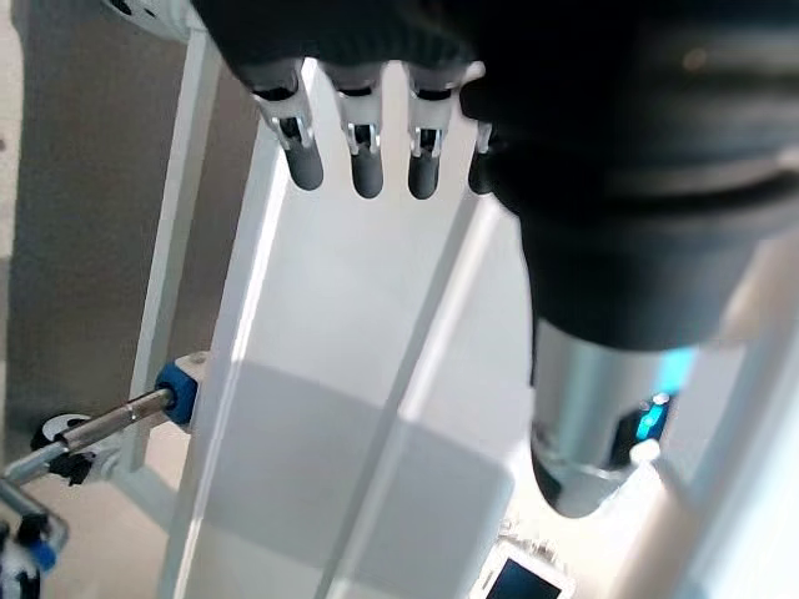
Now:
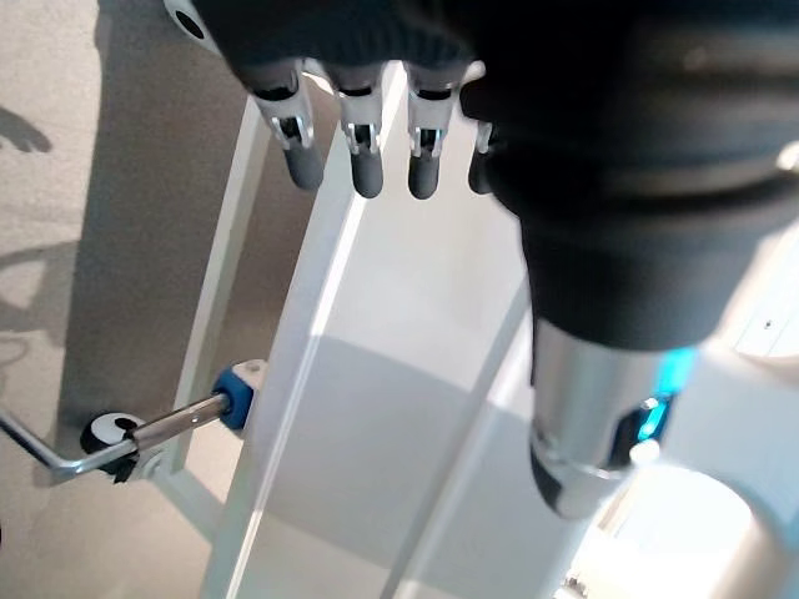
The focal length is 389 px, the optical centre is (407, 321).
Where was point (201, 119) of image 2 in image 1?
[138, 101]
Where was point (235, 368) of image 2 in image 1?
[178, 361]
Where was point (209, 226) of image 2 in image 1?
[155, 215]
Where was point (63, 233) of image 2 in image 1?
out of view
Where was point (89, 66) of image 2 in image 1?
[8, 49]
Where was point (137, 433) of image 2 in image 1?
[68, 435]
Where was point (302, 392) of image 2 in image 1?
[237, 384]
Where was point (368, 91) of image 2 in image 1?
on the gripper
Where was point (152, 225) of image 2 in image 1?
[92, 215]
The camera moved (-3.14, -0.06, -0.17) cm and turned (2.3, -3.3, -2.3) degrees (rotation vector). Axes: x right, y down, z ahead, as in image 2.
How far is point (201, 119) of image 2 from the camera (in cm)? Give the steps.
Same point in image 1: (138, 101)
Lens distortion: small
Corrected for the turn = (138, 101) rotated by (-2.3, 3.3, 2.3) degrees = (183, 119)
Parallax in x = 183 − 201 = -18 px
Pixels from centre = 183 − 407 = -224 px
Depth = (focal length × move right − pixels from centre × move ahead) / parallax = (389 × (-3.14) − (-224) × (-0.17)) / (-18) = (-1221.46 − 38.08) / (-18) = -1259.54 / (-18) = 70.0 cm
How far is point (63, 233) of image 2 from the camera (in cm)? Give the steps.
Same point in image 1: out of view, so can't triangulate
Depth by eye ≈ 59.9 cm
